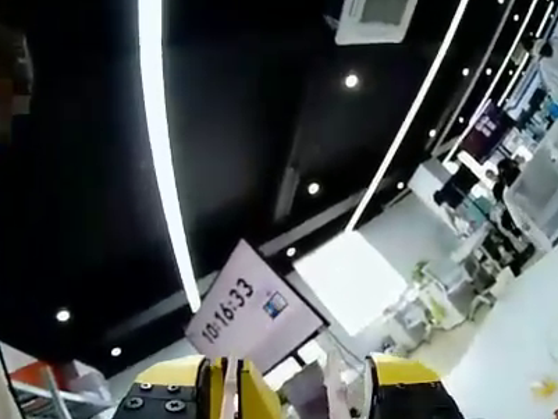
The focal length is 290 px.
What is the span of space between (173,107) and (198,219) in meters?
1.453

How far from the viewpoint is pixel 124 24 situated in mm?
1360

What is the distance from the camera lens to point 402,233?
239.87 inches

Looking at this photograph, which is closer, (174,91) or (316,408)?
(316,408)

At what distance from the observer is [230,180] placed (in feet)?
9.988

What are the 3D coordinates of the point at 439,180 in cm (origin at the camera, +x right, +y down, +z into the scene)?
(359.8, -69.0, 593.5)

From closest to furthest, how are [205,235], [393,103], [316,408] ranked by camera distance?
[316,408]
[205,235]
[393,103]

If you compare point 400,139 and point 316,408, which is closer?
point 316,408

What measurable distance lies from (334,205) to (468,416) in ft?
15.692

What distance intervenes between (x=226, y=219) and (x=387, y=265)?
371.0 centimetres

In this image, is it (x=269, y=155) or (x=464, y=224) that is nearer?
(x=269, y=155)

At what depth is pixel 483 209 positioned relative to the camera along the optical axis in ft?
10.967

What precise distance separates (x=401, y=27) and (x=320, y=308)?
4.592 meters

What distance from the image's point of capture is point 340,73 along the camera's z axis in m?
2.766

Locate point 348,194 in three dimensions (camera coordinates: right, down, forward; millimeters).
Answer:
(1255, -281, 5224)

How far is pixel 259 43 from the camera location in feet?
6.601

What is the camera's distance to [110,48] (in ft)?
4.650

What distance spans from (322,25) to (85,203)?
251.5 cm

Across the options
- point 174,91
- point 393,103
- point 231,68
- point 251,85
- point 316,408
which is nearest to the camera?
point 316,408

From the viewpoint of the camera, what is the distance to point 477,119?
7.500 ft

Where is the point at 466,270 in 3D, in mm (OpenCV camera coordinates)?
(2401, 766, 3161)

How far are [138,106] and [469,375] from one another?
7.723 ft

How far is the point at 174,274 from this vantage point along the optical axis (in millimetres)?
3639
